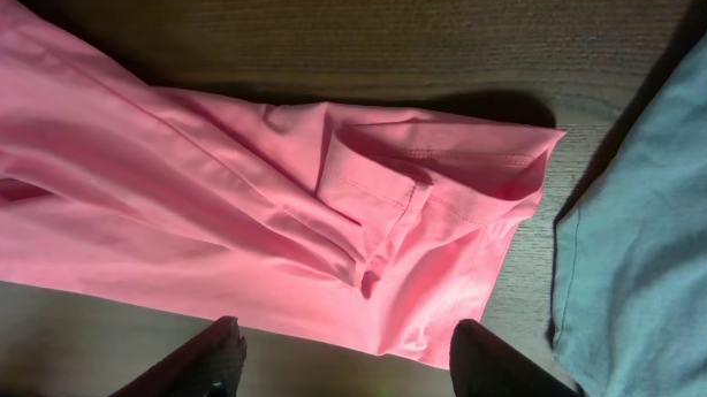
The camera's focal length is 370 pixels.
Input: The surface at (585,88) and the surface at (213,331): which is further from the camera?
Output: surface at (585,88)
Input: distance camera the pale grey-blue shirt at (650,224)
Give it in mm. Leave out the unit.
Output: 208
Input: which one closer to camera, the surface at (337,215) or the surface at (15,239)?
Output: surface at (337,215)
Input: How far from the camera would you say the surface at (395,326) is, in mm? Leave out the unit.
Output: 264
Input: Estimate the distance between the camera and the surface at (639,71). Give it in mm. Leave out the unit.
Output: 182
Input: From the camera's point of view, is the surface at (440,193) more than 79 millimeters away?
Output: Yes.
Input: Give an estimate of the distance between the surface at (440,193) and the pale grey-blue shirt at (650,224). Give it in mm. Leave out the unit.
Output: 121
